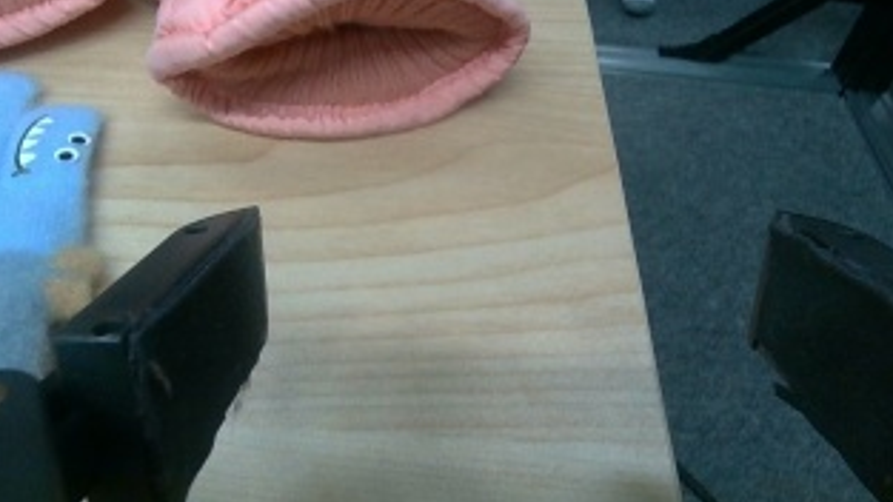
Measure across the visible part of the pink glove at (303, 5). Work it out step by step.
Physical size ≈ 9.5 cm
Edge pixels: (161, 5), (517, 5)
Apparent size = 517 - 161 = 356 px
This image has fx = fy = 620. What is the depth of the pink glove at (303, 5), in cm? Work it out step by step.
Depth = focal length · physical size / apparent size = 620 · 9.5 / 356 = 16.5 cm
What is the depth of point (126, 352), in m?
0.062
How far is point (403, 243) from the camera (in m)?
0.153
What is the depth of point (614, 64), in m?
1.271
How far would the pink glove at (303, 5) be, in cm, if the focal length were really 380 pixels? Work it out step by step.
Depth = focal length · physical size / apparent size = 380 · 9.5 / 356 = 10.1 cm
